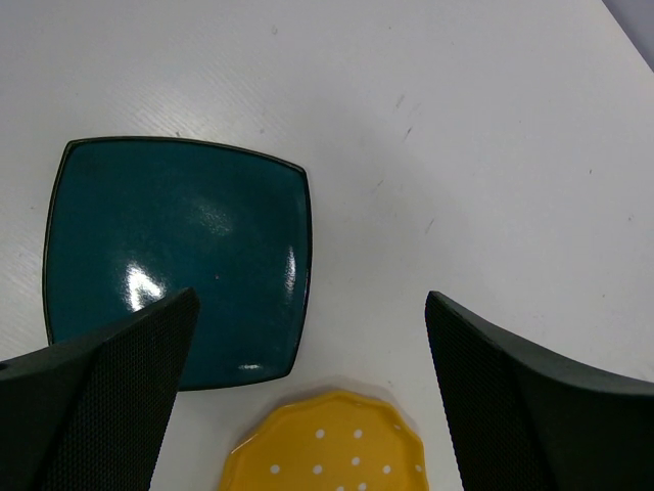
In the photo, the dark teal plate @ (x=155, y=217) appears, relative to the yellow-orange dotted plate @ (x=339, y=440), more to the left.
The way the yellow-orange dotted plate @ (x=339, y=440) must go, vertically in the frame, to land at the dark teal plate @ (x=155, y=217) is up.
